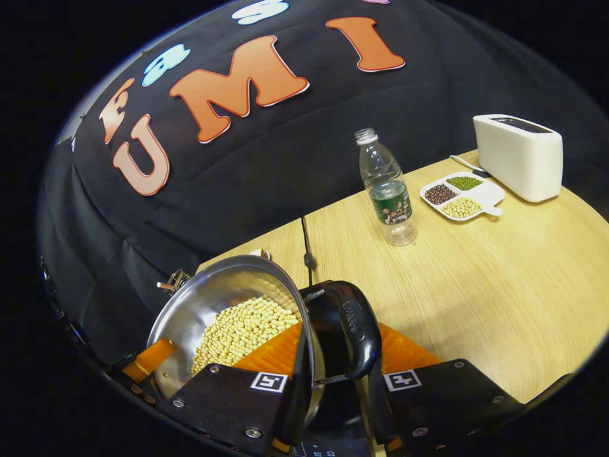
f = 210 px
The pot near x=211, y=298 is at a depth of 10.2 inches.
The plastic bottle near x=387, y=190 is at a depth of 10.8 inches.
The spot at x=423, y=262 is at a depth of 11.0 inches.
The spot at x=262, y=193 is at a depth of 24.7 inches.
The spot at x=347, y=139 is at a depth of 21.5 inches.
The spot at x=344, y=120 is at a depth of 20.1 inches.
